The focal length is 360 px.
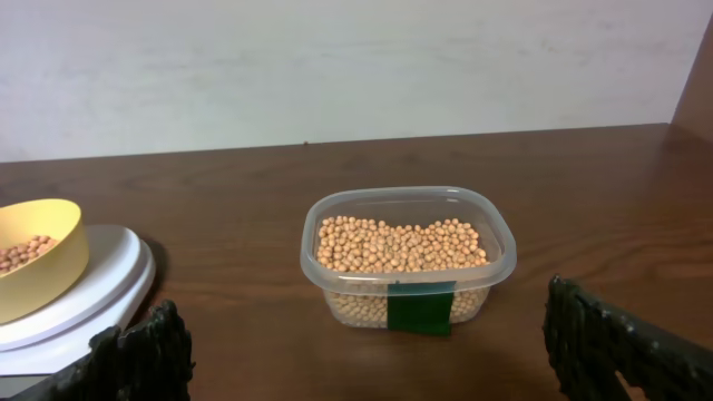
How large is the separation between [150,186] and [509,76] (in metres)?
0.568

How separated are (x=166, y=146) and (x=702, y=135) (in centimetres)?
87.2

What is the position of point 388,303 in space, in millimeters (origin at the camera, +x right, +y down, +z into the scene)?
(25, 75, 258)

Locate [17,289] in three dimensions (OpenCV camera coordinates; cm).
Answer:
(-23.8, 6.4, 25.4)

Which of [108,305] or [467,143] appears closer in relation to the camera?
[108,305]

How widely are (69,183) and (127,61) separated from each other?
20.3cm

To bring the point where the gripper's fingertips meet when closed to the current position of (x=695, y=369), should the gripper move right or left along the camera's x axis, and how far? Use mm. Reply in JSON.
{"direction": "right", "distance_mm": 53}

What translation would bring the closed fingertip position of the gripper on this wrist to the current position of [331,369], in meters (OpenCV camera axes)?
(-0.016, 0.090, 0.170)

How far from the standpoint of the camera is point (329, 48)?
21.21 inches

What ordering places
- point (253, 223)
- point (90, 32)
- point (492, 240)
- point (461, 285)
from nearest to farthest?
point (461, 285)
point (492, 240)
point (253, 223)
point (90, 32)

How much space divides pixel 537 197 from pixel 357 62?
32.0 centimetres

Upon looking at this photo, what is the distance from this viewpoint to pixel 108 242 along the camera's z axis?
1.129ft

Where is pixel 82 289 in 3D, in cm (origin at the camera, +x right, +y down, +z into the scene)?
(-22.1, 7.4, 29.3)

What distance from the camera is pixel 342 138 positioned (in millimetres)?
614

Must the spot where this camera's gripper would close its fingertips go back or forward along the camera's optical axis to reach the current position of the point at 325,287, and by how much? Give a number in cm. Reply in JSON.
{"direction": "forward", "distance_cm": 15.4}

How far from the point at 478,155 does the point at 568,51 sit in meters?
0.212

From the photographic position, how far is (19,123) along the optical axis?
0.584m

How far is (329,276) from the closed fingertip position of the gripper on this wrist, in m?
0.153

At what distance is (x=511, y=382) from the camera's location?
249 mm

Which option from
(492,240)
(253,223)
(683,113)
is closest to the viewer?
(492,240)

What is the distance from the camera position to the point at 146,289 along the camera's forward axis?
328mm

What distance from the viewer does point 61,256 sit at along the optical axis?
0.900 feet

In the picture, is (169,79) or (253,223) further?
(169,79)

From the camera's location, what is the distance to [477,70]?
1.840ft

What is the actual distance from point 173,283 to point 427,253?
0.799ft

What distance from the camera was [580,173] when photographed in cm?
49.3

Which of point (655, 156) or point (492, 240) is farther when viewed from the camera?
point (655, 156)
